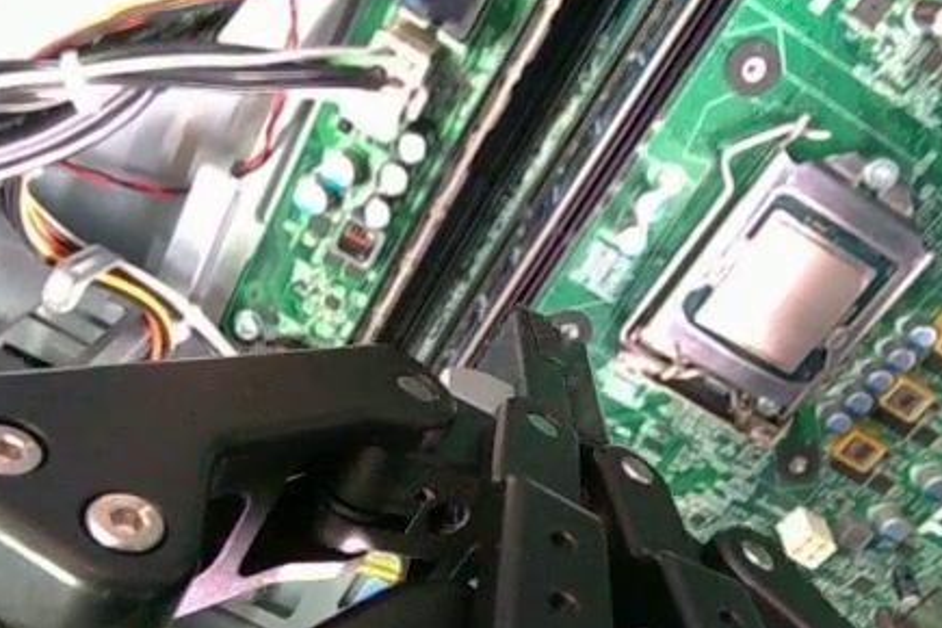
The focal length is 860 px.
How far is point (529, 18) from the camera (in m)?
0.184
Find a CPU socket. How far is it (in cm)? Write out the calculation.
Pixel: (765, 302)
Endpoints: (685, 395), (864, 189)
Apparent size = √((864 − 685)² + (395 − 189)²) = 273 px
Actual size ≈ 6.5 cm
Distance from the camera = focal length × actual size ÷ apparent size = 860 × 6.5 ÷ 273 = 20.5 cm
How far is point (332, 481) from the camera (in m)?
0.112
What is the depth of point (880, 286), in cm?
20.5
